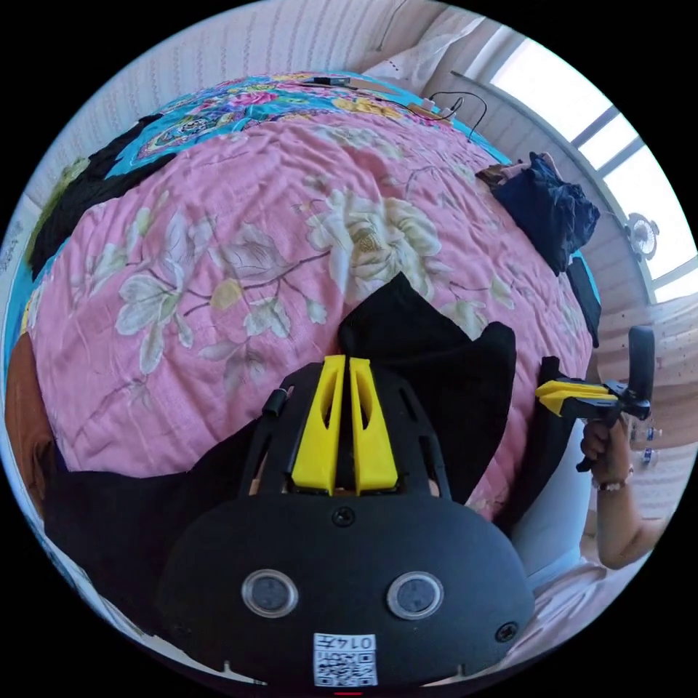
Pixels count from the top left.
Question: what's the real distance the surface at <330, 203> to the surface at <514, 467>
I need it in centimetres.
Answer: 43.3 cm.

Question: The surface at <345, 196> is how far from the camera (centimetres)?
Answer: 22.3 cm.

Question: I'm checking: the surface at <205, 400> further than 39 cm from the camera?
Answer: Nope.

